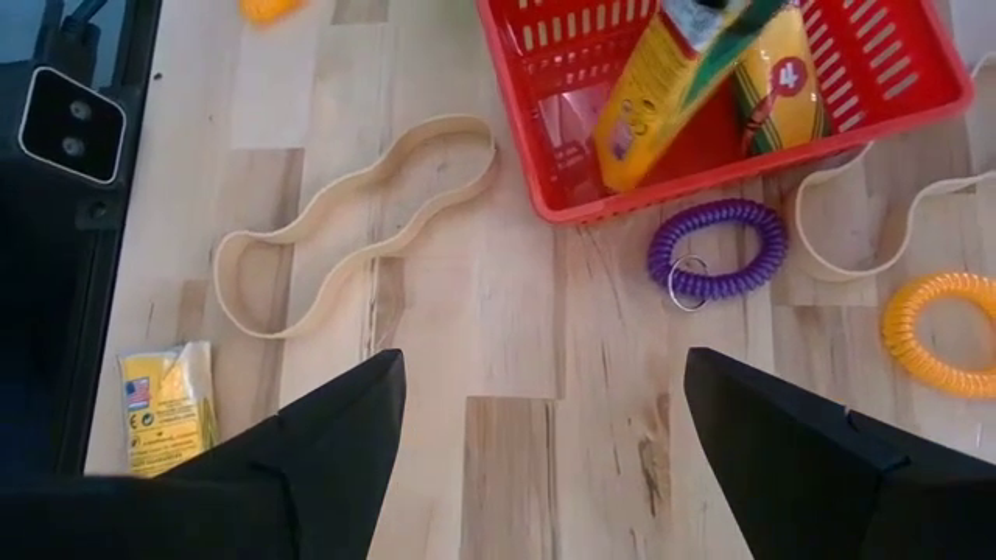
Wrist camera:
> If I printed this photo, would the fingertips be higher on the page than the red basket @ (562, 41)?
No.
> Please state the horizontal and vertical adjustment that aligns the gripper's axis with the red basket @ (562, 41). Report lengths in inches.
To line the gripper up with the red basket @ (562, 41) in its own frame, it should move 0.6 inches right and 3.1 inches up.
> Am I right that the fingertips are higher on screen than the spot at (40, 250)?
No.
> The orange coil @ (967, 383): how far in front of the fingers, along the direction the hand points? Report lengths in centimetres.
7.4 centimetres from the fingertips.
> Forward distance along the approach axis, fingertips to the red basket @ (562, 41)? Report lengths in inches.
About 6.7 inches along the axis.
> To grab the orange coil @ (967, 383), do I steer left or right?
Going by the photo, right.
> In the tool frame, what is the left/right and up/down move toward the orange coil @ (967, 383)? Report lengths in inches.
Move the gripper 6.7 inches right and 2.0 inches down.
